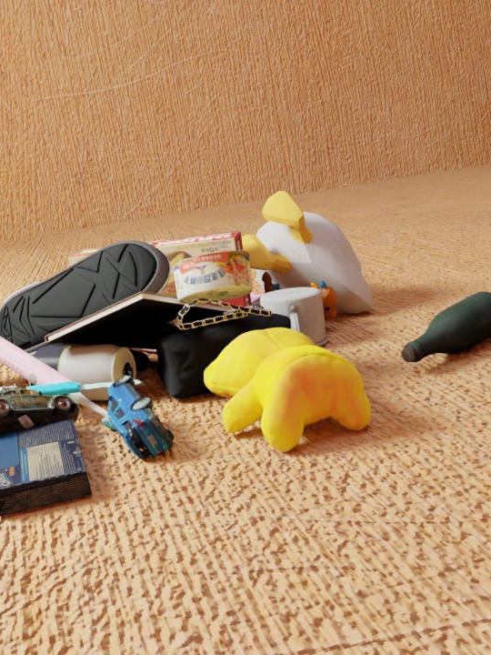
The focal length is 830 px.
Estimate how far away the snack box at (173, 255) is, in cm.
114.7
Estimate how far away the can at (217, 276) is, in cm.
92.1
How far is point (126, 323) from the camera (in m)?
0.993
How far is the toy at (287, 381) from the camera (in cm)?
82.7
